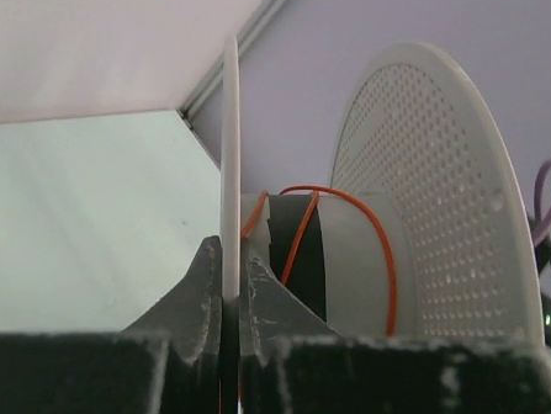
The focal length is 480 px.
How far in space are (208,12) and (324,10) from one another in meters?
0.209

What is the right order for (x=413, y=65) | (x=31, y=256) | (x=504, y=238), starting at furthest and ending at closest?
1. (x=31, y=256)
2. (x=413, y=65)
3. (x=504, y=238)

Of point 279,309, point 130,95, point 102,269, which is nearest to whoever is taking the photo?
point 279,309

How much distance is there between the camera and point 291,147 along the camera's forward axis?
3.102ft

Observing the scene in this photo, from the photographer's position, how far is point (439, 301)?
0.152 metres

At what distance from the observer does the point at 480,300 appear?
0.132 metres

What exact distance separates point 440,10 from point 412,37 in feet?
0.186

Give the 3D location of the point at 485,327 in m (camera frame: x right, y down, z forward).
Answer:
(0.055, 0.031, 0.131)

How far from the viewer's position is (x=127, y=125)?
0.844 meters

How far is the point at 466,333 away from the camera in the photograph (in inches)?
5.50

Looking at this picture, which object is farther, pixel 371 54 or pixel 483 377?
pixel 371 54

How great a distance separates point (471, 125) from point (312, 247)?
6.4 cm

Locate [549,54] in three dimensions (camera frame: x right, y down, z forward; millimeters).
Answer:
(391, -218, 709)

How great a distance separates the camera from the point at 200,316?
0.088 m

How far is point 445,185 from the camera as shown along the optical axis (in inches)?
5.84

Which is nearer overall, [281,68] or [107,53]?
[107,53]

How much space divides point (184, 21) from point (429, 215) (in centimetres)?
71.5

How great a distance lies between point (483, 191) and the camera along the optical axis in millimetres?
131

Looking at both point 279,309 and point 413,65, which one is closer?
point 279,309

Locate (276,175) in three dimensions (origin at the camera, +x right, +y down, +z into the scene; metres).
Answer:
(0.001, -0.064, 0.975)

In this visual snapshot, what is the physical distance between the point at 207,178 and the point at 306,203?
744 mm

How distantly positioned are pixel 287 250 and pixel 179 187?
27.53 inches

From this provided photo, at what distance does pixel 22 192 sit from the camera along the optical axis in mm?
617
